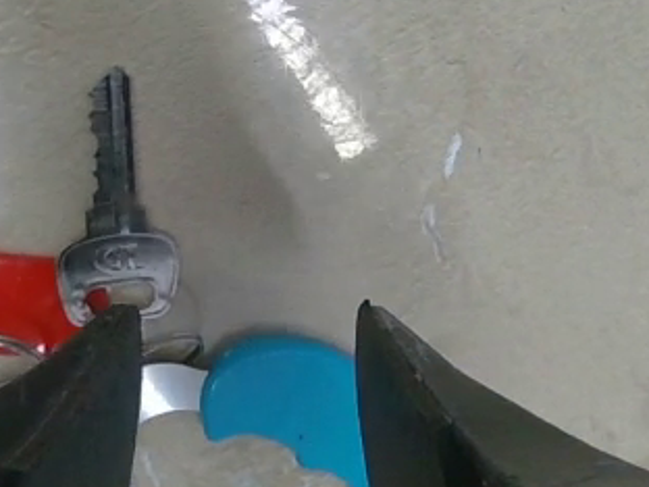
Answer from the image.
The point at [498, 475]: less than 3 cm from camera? no
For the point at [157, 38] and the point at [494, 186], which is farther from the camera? point at [494, 186]
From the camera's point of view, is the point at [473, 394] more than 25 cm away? no
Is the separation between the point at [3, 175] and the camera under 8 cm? no
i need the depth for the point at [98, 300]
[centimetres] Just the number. 16.8
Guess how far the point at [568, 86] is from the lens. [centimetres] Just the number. 17.7
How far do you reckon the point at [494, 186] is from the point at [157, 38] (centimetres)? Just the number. 8.0
